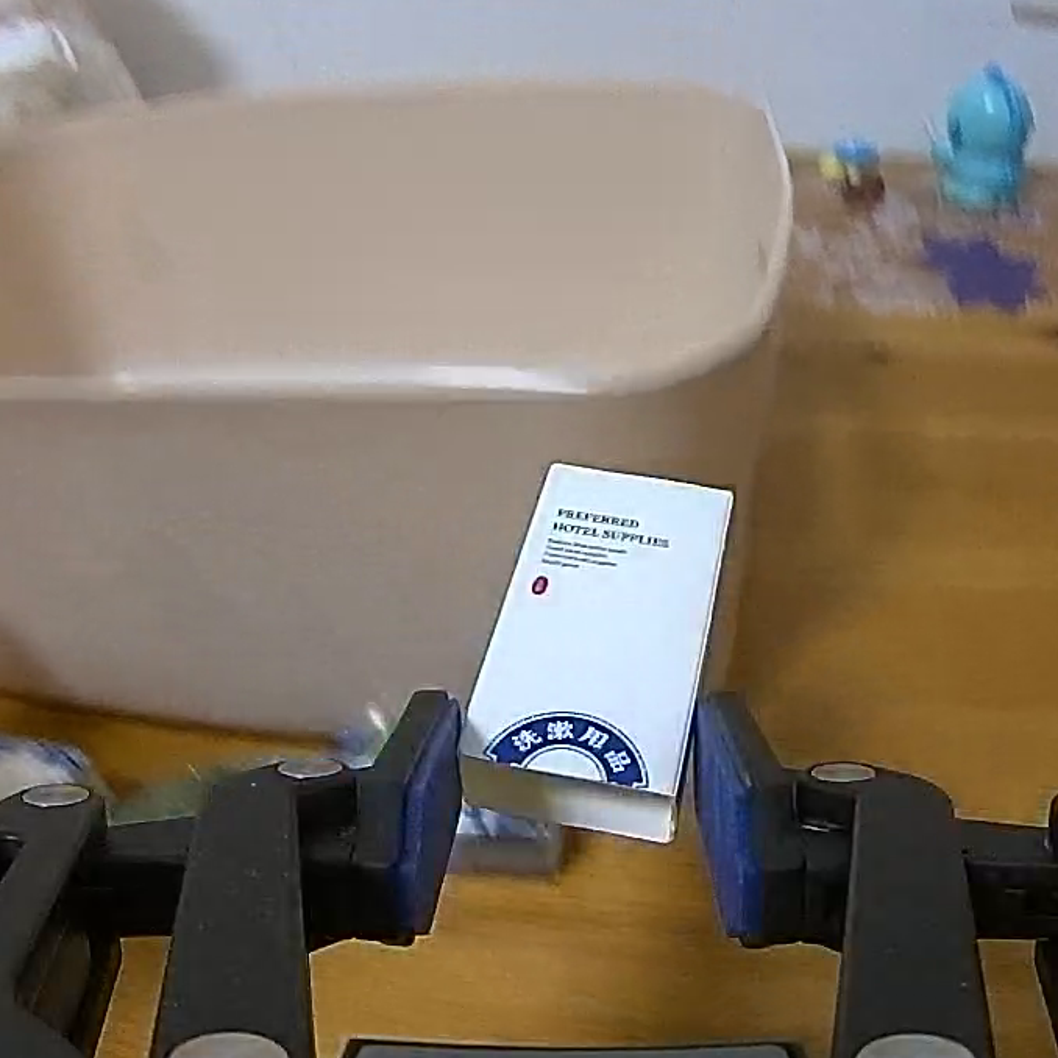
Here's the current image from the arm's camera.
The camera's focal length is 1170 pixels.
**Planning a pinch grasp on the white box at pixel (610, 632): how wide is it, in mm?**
28mm

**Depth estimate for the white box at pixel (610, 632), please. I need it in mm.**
151mm

